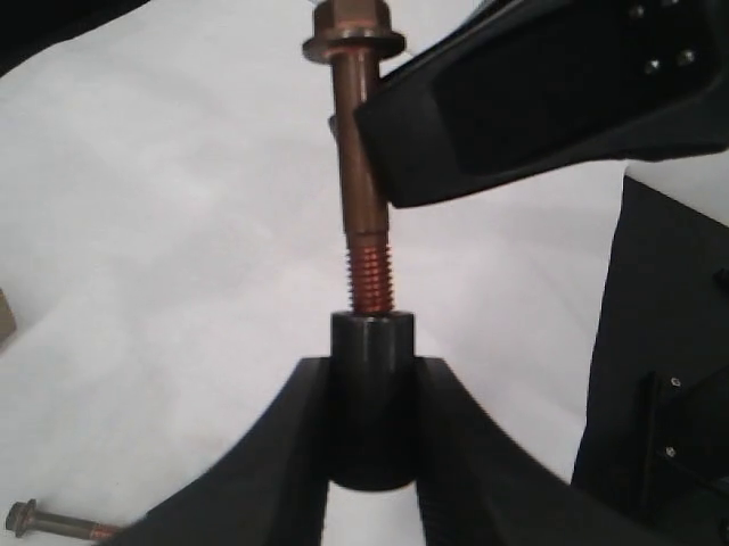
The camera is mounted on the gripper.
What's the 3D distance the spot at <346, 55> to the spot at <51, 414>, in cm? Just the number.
33.9
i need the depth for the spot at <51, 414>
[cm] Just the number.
35.2
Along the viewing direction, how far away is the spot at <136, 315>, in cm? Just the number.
40.5
